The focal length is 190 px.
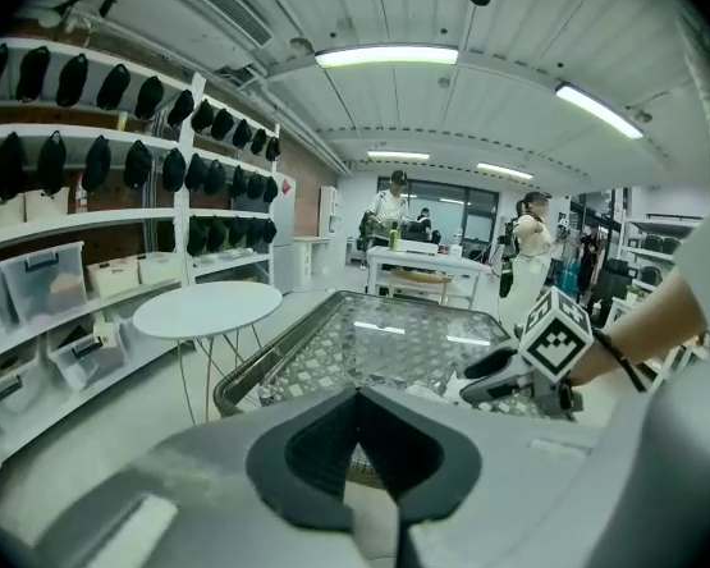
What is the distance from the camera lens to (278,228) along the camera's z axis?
2.052 m

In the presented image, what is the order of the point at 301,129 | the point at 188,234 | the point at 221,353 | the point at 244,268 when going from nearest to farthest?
the point at 188,234 < the point at 221,353 < the point at 244,268 < the point at 301,129

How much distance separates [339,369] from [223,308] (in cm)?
40.2

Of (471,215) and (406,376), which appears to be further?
(471,215)

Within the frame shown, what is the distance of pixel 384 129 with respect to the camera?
294.6cm

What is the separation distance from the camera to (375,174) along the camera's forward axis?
448.8cm

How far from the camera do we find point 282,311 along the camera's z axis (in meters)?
2.030

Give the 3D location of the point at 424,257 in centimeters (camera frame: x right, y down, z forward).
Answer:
(43.5, -16.7, 117.8)

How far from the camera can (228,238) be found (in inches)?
54.92

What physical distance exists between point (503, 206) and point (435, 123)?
9.877 ft

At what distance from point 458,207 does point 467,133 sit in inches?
81.51

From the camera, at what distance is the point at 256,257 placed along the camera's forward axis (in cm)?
176.9

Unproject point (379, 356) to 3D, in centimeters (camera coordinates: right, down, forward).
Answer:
(5.5, 16.2, 41.3)

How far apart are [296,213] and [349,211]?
6.174ft

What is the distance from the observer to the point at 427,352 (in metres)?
0.436

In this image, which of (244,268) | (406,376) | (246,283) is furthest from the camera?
(244,268)

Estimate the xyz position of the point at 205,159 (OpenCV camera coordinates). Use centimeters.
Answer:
(-103.1, -88.5, 101.7)

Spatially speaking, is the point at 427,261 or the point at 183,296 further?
the point at 427,261

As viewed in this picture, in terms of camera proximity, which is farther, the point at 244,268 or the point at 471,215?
the point at 471,215

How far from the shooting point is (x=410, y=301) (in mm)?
751

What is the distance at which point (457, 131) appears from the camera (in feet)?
8.399

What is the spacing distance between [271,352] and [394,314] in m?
0.409

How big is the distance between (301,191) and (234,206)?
171.0cm
